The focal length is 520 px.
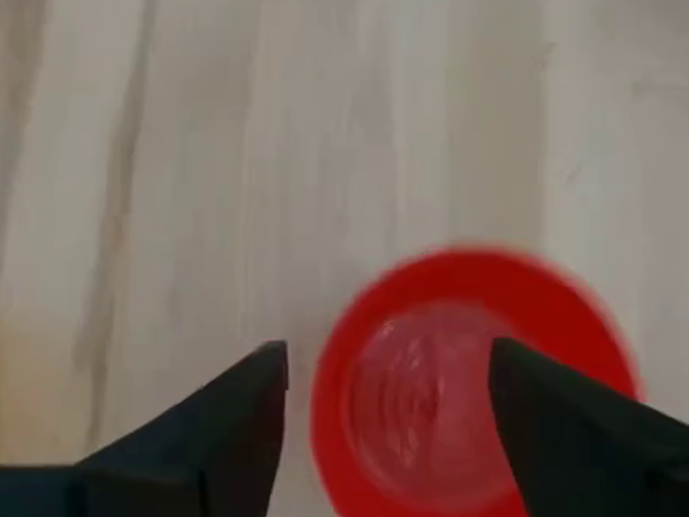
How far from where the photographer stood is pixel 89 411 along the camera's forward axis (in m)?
0.205

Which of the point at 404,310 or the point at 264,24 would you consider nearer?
the point at 404,310

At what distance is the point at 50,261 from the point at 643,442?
219 mm

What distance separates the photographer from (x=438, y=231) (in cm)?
23.6

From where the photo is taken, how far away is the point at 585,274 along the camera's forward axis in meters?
0.241

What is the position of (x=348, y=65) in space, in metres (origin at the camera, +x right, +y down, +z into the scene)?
(0.002, -0.090, 0.245)

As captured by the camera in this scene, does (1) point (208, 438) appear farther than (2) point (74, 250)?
No

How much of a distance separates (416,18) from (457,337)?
153mm

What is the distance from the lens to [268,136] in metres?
0.234

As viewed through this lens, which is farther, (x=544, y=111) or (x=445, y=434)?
(x=544, y=111)

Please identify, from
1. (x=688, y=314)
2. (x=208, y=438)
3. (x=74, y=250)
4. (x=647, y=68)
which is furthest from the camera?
(x=647, y=68)

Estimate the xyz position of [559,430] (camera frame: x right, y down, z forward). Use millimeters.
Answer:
(32, 26, 78)

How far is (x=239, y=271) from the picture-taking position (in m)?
0.222

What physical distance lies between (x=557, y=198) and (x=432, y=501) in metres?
0.146

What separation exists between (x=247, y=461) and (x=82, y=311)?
0.546 feet

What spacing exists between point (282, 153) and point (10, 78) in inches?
4.86

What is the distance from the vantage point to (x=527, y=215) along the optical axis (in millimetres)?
242

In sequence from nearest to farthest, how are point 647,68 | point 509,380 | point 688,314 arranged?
point 509,380 → point 688,314 → point 647,68

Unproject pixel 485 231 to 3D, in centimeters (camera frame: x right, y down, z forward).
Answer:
(6.4, -1.2, 23.8)

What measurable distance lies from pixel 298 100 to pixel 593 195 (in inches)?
5.70

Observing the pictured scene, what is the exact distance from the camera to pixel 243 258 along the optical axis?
0.733 feet

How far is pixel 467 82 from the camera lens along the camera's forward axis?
0.251 m

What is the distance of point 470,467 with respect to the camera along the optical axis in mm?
215
